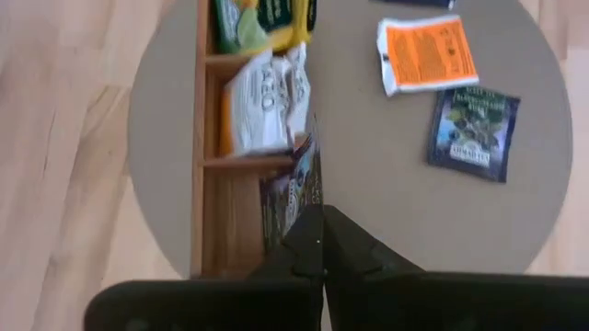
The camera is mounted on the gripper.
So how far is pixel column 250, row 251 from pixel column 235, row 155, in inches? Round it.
3

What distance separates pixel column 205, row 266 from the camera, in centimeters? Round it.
20

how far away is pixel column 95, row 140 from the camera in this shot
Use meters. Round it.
0.26

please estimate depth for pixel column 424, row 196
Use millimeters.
242

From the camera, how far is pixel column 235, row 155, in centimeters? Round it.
22

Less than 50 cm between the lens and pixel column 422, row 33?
Yes

